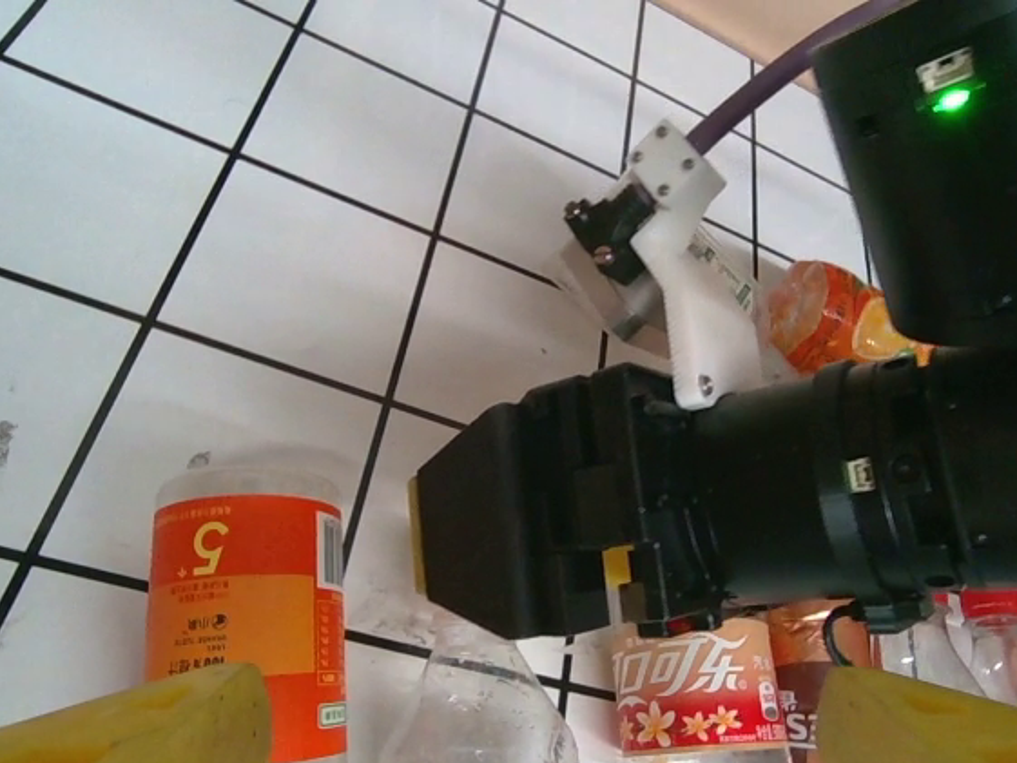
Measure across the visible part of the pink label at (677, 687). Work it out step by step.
Physical size ≈ 5.8 cm
Edges: (616, 693), (775, 680)
Apparent size = √((775 - 616)² + (693 - 680)²) = 160 px
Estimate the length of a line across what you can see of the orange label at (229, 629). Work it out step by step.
Physical size ≈ 5.5 cm
Edges: (147, 629), (341, 629)
Apparent size = 341 - 147 = 194 px
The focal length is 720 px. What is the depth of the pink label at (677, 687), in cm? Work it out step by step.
Distance = focal length · physical size / apparent size = 720 · 5.8 / 160 = 26.1 cm
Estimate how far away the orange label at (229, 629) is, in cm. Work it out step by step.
Distance = focal length · physical size / apparent size = 720 · 5.5 / 194 = 20.4 cm
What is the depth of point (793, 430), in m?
0.163
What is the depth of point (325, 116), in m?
0.364
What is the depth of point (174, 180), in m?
0.315
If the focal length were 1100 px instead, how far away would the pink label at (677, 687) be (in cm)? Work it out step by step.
Distance = focal length · physical size / apparent size = 1100 · 5.8 / 160 = 39.9 cm
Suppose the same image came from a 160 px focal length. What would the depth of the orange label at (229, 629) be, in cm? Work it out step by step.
Distance = focal length · physical size / apparent size = 160 · 5.5 / 194 = 4.5 cm
